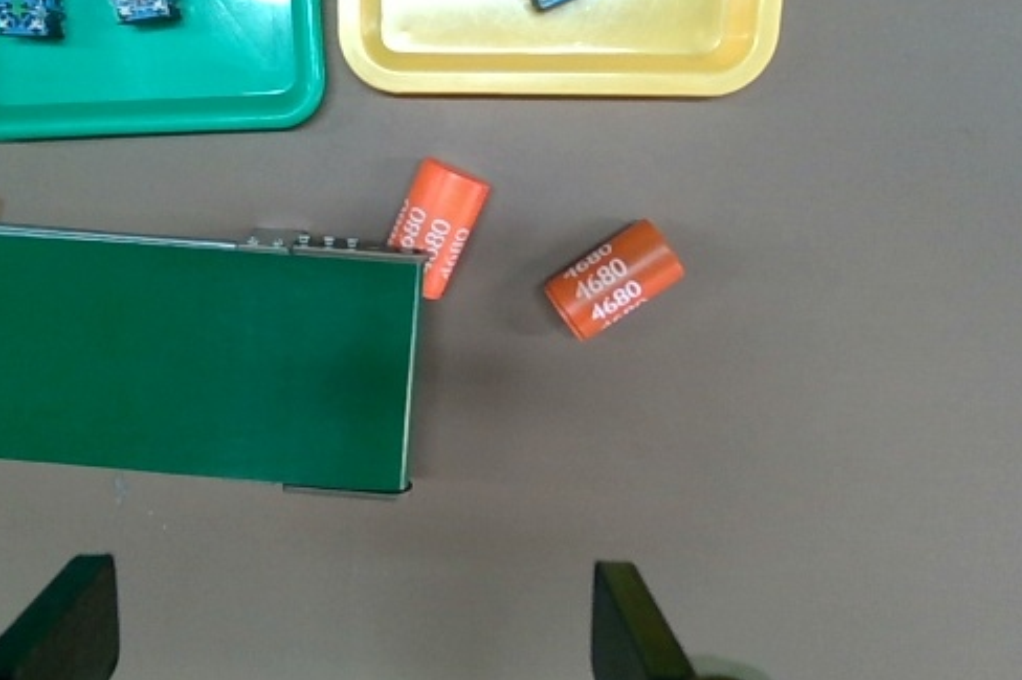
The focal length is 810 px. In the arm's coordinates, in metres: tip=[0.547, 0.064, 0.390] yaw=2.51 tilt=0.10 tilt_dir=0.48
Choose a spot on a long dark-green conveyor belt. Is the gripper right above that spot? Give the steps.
Long dark-green conveyor belt: at (78, 346)
Going straight down, the gripper lands at: (416, 274)
Error right in the picture: about -0.208 m
Error up in the picture: about -0.044 m
Picture right, in the arm's axes = (cos(yaw), sin(yaw)) = (cos(2.51), sin(2.51)) = (-0.807, 0.590)
Picture up, in the arm's axes = (-sin(yaw), cos(yaw)) = (-0.590, -0.807)
Move = error right * picture right + error up * picture up = -0.208 * (-0.807, 0.590) + (-0.044) * (-0.590, -0.807) = (0.194, -0.087) m
New position = tip + move = (0.547, 0.064) + (0.194, -0.087) = (0.741, -0.023) m
Distance to move = sqrt(0.194^2 + (-0.087)^2) = 0.213 m
Lined up (within 0.02 m)? 0.213 >= 0.02, so no
